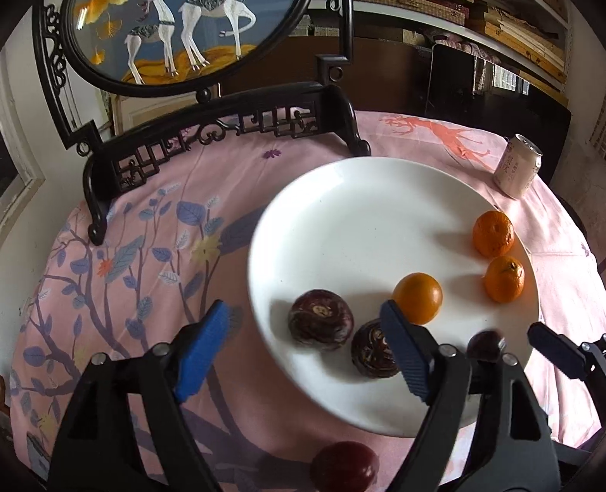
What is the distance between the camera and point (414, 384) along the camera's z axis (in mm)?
70

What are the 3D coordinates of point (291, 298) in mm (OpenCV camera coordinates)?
(-8, 38, 168)

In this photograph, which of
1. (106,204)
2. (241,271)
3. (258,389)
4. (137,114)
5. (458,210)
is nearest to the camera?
(258,389)

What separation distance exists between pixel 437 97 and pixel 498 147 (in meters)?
2.580

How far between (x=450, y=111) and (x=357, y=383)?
2.787 meters

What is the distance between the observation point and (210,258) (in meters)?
0.202

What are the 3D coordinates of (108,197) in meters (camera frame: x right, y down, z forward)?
(-0.281, -0.067, 0.254)

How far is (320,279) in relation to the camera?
0.611ft

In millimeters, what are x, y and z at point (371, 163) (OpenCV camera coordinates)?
(74, -89, 238)

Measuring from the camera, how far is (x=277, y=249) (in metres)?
0.183

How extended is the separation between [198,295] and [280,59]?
952 millimetres

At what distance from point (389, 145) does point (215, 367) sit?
362 millimetres

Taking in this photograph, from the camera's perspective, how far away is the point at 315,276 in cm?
18.7

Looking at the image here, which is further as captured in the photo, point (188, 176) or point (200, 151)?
point (200, 151)

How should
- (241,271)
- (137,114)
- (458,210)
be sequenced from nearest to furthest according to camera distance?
(241,271) < (458,210) < (137,114)

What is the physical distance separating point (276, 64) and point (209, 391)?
102.6 cm

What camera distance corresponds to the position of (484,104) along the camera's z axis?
4.666ft

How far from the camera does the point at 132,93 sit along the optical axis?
0.177 meters

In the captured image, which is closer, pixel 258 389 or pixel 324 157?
pixel 258 389

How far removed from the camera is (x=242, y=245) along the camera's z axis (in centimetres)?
20.7

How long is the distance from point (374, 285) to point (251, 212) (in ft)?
0.445

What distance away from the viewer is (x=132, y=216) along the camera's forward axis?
246 millimetres
